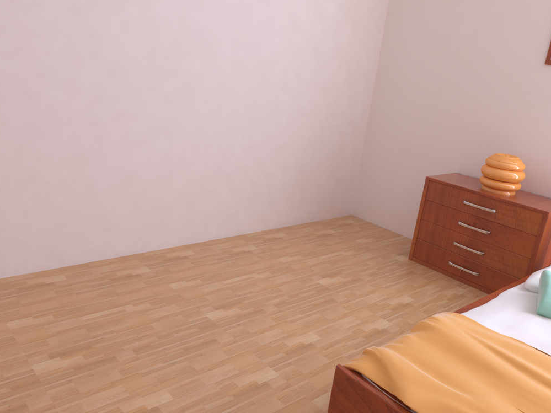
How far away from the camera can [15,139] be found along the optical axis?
2.41 meters

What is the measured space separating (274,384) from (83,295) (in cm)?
112

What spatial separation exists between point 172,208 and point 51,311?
1033 mm

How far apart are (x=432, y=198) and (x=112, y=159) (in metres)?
2.09

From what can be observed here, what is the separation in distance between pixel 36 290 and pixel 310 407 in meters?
1.51

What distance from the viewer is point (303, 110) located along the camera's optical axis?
3642 mm

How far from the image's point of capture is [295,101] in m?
3.56

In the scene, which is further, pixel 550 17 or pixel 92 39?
pixel 550 17

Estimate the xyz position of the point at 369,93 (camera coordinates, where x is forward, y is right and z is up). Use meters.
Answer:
(4.09, 0.79, 0.95)

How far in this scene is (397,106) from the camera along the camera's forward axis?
3.95m

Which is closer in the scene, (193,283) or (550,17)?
(193,283)

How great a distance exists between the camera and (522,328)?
2.06 metres

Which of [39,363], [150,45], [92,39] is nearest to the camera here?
[39,363]

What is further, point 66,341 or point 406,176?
point 406,176

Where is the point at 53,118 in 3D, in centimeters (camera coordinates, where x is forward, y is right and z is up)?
(250, -113, 45)

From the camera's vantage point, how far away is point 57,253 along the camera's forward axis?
2.72m

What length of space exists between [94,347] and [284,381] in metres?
0.83

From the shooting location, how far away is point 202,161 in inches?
125

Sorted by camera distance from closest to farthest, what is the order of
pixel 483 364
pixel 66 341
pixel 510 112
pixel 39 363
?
pixel 483 364 → pixel 39 363 → pixel 66 341 → pixel 510 112

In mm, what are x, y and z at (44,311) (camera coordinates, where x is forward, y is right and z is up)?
(2310, -1089, -498)

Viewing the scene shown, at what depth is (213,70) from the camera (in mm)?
3031

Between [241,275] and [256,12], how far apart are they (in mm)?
1667

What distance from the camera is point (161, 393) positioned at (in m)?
1.87
